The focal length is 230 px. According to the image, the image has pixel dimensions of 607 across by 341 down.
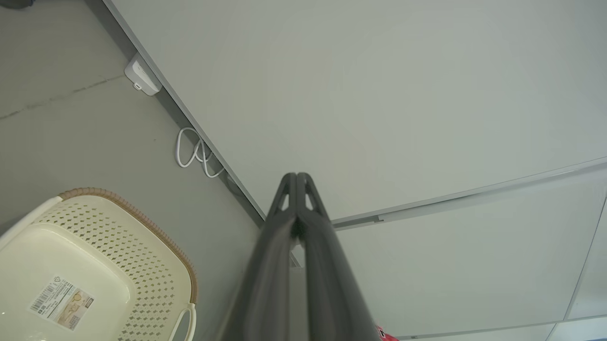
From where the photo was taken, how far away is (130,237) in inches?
15.95

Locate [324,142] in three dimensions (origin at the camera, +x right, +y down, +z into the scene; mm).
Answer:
(62, -63, 706)

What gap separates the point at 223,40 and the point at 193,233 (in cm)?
53.2

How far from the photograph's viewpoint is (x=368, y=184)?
0.79m

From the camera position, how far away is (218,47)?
1.873ft

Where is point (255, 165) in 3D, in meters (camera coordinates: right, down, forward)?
(-0.162, 0.007, 0.779)

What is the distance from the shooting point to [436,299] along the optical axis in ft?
3.82

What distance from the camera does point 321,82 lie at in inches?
23.70

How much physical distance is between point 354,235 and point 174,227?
2.154ft

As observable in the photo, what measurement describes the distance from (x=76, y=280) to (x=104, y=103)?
1.267 ft

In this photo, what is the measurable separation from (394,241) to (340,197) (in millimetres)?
328

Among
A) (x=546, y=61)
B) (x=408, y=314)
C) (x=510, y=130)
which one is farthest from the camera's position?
(x=408, y=314)

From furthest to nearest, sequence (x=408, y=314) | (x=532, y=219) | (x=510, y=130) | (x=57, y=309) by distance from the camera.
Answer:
(x=408, y=314)
(x=532, y=219)
(x=510, y=130)
(x=57, y=309)

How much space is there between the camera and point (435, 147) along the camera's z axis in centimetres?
68.3

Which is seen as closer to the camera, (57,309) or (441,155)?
(57,309)

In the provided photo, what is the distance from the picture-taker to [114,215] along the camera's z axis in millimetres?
372

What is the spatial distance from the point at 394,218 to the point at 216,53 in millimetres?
799

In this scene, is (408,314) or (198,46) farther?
(408,314)

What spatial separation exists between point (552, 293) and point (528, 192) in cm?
78.6

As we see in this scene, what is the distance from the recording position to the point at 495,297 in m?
1.11

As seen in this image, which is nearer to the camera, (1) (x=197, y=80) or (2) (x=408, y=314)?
(1) (x=197, y=80)

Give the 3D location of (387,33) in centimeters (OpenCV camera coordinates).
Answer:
(19.1, -29.9, 52.4)

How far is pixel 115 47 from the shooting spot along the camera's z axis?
1.951ft
